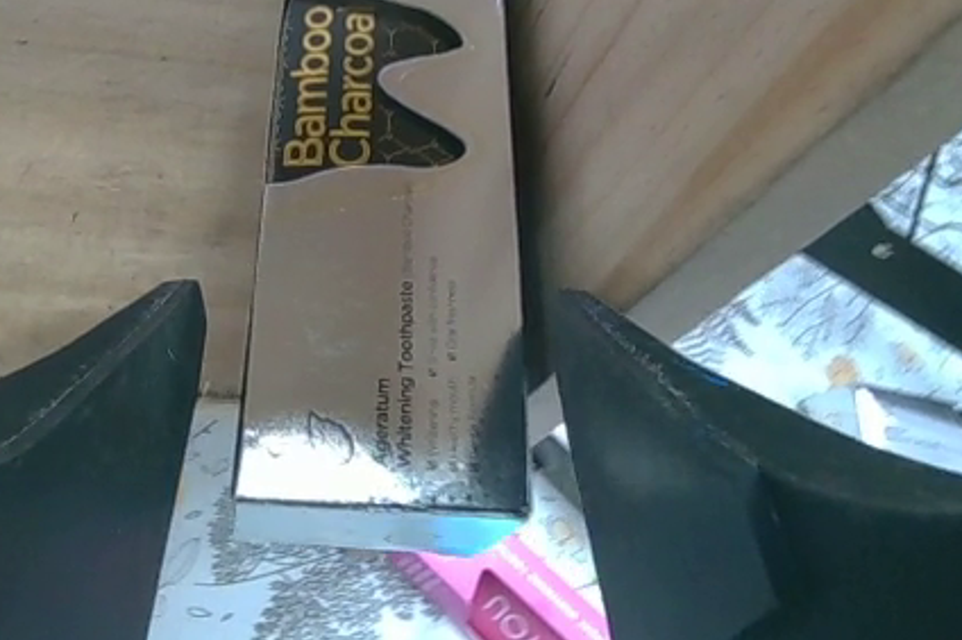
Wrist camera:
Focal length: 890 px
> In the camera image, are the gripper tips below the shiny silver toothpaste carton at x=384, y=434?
no
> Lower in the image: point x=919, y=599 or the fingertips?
point x=919, y=599
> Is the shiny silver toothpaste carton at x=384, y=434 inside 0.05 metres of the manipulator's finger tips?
yes
